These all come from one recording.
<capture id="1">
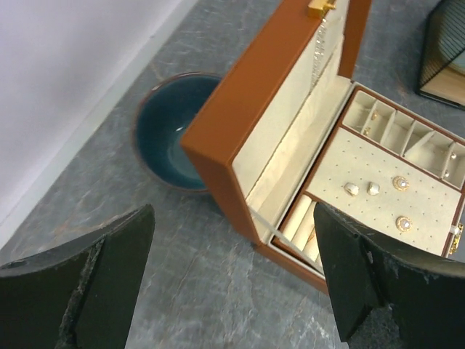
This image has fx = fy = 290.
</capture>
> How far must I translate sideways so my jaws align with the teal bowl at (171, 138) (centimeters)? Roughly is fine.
left by 8 cm
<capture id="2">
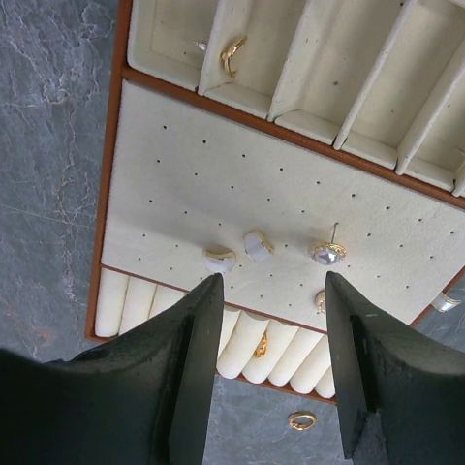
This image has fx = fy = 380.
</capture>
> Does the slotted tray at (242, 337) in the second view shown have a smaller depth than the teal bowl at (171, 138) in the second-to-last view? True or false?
true
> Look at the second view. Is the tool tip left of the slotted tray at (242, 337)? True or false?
false
